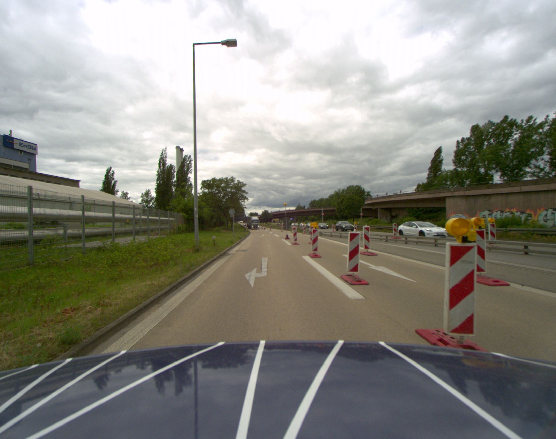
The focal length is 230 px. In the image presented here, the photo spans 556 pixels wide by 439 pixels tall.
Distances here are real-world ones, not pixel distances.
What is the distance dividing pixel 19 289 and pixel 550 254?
1824 cm

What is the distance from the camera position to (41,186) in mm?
31196

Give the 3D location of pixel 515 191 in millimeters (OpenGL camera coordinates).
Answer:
(26427, 3072, -28017)

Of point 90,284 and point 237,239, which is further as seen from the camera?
point 237,239

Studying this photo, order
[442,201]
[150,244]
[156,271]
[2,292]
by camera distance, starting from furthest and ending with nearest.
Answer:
[442,201] → [150,244] → [156,271] → [2,292]

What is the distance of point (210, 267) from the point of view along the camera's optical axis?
29.8ft

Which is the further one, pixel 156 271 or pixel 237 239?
pixel 237 239

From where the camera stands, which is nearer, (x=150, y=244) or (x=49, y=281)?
(x=49, y=281)

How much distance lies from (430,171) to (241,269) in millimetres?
77248

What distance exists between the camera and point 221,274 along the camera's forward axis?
7.76 meters

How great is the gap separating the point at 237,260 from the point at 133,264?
4237 millimetres

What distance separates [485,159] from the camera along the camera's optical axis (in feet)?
157

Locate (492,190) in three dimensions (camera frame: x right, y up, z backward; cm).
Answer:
(2623, 356, -3071)

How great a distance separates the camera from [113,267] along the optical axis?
763cm

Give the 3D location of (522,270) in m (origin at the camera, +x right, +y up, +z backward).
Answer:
(7.60, -1.63, -7.79)

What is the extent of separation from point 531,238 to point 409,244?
21.0ft

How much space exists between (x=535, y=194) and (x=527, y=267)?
26.5 metres

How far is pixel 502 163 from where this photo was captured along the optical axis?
44.1 meters

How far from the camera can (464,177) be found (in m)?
57.6

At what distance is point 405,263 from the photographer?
9.25 metres

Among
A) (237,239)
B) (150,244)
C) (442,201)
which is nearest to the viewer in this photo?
(150,244)

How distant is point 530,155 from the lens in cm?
4236

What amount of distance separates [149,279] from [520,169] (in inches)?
2496
